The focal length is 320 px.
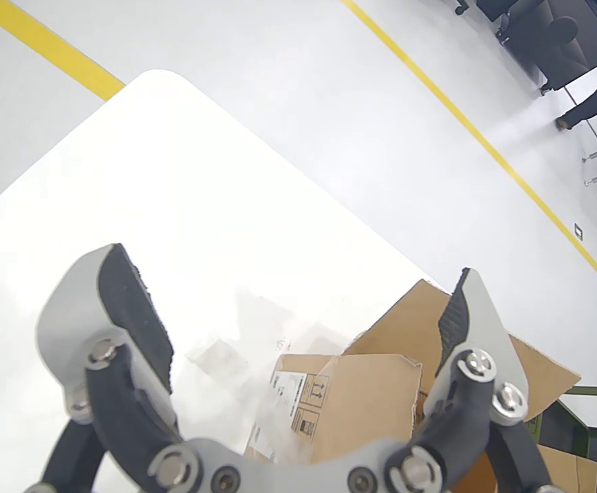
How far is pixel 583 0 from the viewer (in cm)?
232.0

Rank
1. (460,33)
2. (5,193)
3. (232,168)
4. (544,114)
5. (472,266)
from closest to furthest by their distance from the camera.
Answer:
(5,193)
(232,168)
(472,266)
(460,33)
(544,114)

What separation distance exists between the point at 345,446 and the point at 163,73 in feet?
1.861

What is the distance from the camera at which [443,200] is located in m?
1.812

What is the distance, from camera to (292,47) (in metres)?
1.547

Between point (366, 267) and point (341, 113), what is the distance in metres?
1.216

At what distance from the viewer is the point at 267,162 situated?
0.557m

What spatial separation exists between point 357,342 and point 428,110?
79.39 inches

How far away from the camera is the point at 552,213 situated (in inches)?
95.17

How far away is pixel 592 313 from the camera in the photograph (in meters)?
2.359

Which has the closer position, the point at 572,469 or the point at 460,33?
the point at 572,469

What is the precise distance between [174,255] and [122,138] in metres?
0.184

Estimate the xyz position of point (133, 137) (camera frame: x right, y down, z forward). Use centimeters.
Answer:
(-23.8, -15.7, 45.9)

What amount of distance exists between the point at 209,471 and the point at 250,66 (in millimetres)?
1584

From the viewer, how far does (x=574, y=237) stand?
8.224 feet

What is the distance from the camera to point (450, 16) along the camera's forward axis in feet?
8.017

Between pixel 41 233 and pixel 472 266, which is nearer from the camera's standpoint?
pixel 41 233

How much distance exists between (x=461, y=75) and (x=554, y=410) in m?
2.196

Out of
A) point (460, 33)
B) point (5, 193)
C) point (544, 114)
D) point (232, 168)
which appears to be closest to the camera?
point (5, 193)

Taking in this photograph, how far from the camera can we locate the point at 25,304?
0.350 metres

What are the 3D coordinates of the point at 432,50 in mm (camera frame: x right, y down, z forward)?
(915, -1335, 2174)

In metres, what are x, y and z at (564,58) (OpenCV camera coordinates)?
(2.304, -1.634, 2.666)
